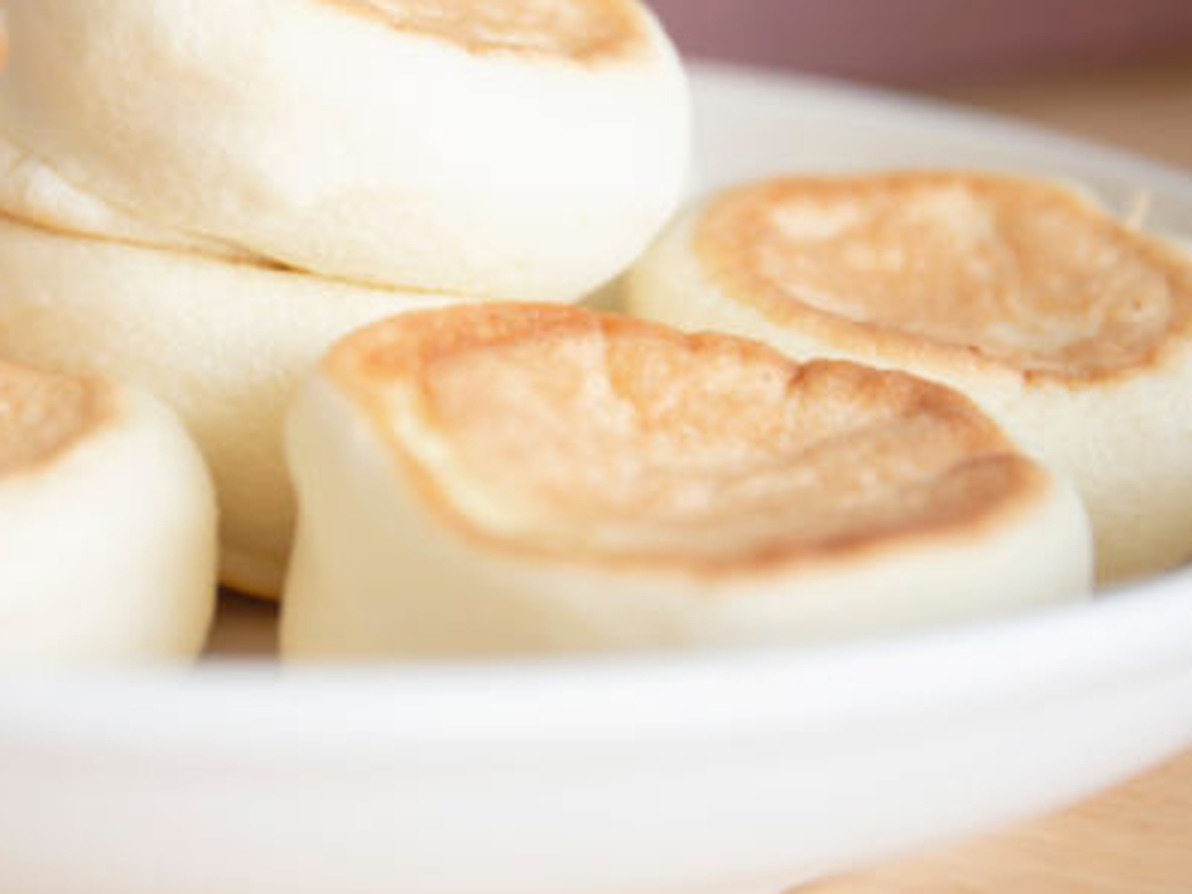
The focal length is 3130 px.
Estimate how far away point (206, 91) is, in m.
0.33
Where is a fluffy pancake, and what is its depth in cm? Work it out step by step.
Location: (645, 492)
Edge pixels: (296, 480), (1079, 510)
Apparent span = √((1079 - 296)² + (510 - 480)²) = 784 px
Physical span ≈ 7.3 cm
Distance from the camera = focal length · physical span / apparent span = 3130 · 7.3 / 784 = 29.1 cm
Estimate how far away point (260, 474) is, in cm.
33.2
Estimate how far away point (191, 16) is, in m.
0.33
